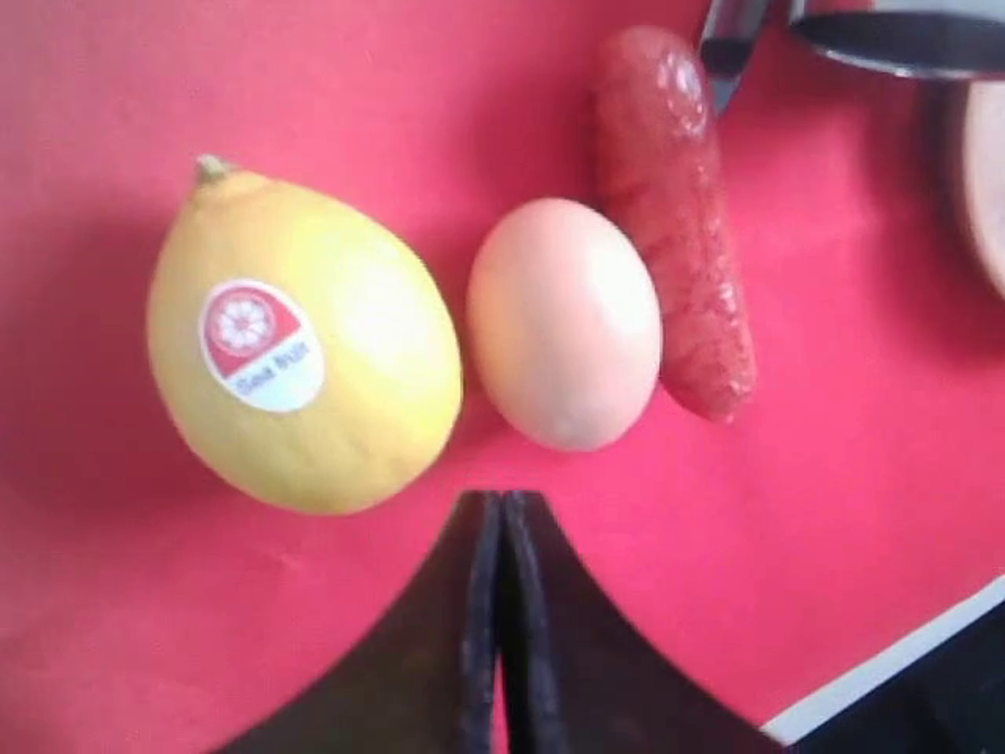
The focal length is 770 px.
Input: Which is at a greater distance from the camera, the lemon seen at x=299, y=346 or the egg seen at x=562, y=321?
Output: egg
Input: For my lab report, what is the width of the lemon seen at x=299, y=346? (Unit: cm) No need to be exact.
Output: 6
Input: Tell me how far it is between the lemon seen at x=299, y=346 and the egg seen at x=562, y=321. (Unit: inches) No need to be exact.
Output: 2
